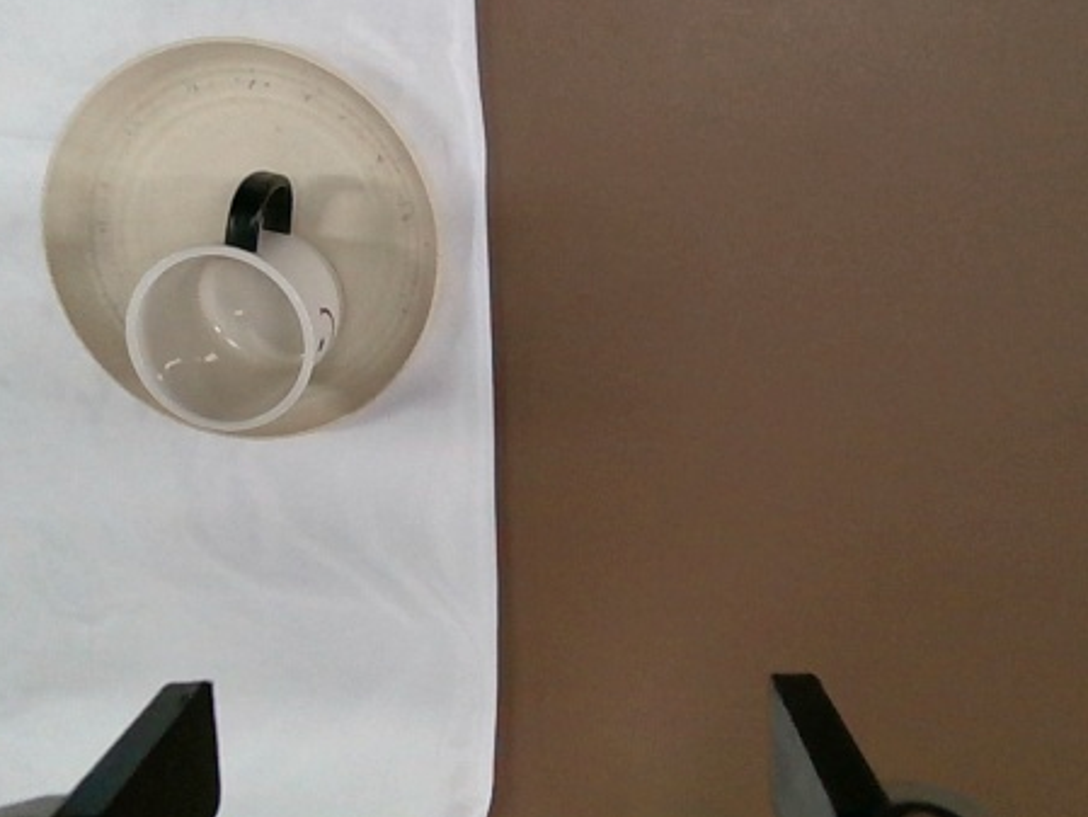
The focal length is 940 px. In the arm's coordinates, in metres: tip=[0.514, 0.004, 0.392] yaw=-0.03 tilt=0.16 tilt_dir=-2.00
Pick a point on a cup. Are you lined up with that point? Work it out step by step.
Cup: pixel (236, 318)
Where the gripper would land: (572, 279)
Error right in the image: about -0.197 m
Error up in the image: about -0.021 m
Image right, in the arm's axes = (cos(yaw), sin(yaw)) = (cos(-0.03), sin(-0.03)) = (1.000, -0.030)
Image up, in the arm's axes = (-sin(yaw), cos(yaw)) = (0.030, 1.000)
Move = error right * image right + error up * image up = -0.197 * (1.000, -0.030) + (-0.021) * (0.030, 1.000) = (-0.198, -0.015) m
Target = tip + move = (0.514, 0.004) + (-0.198, -0.015) = (0.316, -0.011) m
Length of the move = sqrt((-0.198)^2 + (-0.015)^2) = 0.199 m
Lined up (within 0.02 m)? 0.199 >= 0.02, so no
